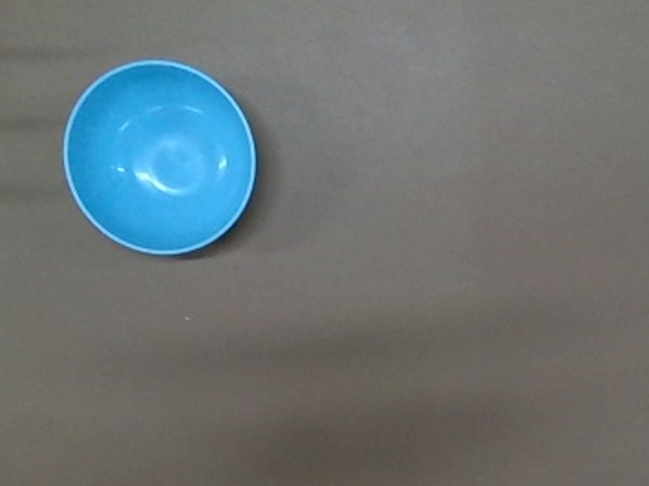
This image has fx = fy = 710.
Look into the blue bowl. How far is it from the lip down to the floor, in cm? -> 3.4
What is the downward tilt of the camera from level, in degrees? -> 84
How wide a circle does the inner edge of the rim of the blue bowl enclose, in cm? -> 12.0
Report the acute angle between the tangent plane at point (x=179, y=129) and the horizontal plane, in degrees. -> 12
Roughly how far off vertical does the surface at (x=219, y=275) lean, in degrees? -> 90
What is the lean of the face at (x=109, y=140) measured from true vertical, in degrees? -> 50
